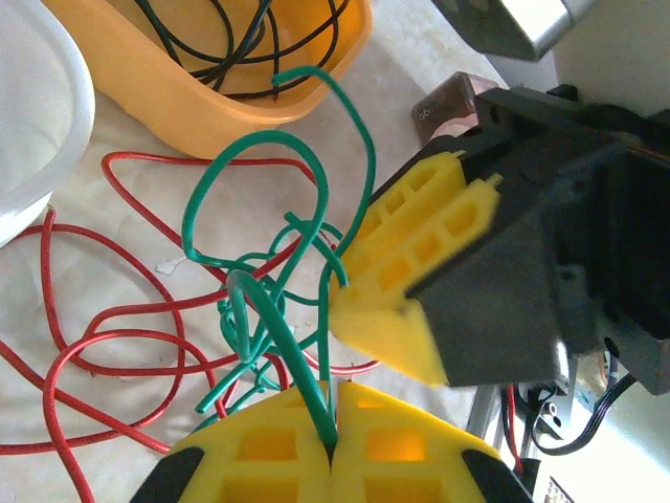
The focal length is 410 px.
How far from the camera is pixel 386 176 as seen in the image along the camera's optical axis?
1.025ft

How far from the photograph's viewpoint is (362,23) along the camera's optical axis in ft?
0.801

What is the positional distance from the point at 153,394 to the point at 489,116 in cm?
17.6

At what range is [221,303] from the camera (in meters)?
0.199

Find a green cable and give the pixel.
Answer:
[284, 345]

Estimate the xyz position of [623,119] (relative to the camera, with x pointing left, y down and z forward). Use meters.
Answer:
(-0.078, -0.035, 0.107)

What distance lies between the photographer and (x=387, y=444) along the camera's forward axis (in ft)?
0.238

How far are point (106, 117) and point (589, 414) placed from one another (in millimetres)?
441

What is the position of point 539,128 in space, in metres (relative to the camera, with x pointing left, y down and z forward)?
(-0.059, -0.035, 0.113)

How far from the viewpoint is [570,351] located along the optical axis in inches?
4.75

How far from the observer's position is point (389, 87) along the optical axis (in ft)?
1.149

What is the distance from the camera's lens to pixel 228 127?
183mm

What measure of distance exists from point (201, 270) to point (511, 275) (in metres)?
0.155

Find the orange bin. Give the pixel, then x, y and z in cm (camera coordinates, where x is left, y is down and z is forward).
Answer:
(209,115), at (5.0, -5.9, 17.4)

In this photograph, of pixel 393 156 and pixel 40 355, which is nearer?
pixel 40 355

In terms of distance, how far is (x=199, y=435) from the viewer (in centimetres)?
6.8

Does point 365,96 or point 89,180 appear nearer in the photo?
point 89,180

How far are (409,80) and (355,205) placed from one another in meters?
0.160

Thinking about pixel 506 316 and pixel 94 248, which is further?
pixel 94 248
